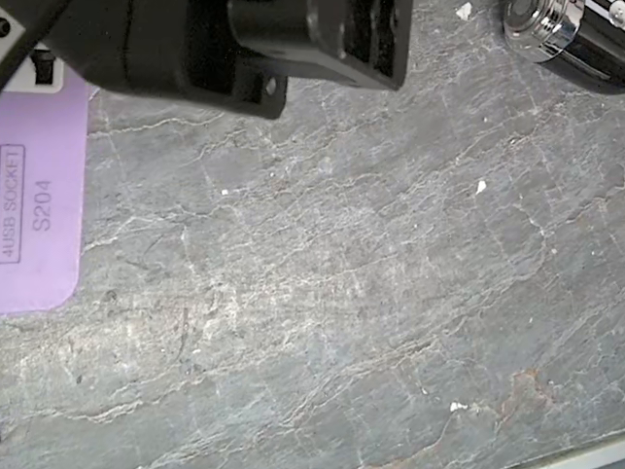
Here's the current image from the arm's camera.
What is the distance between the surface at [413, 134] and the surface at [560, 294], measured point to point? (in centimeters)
Estimated: 10.8cm.
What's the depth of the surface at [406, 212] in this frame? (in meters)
Its depth is about 0.278m.
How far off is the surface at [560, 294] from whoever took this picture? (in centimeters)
I'd estimate 31.8cm.
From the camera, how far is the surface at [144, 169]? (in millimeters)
That's 235mm.
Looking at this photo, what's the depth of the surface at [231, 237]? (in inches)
10.0in or so.
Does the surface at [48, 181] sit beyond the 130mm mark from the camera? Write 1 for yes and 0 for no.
1
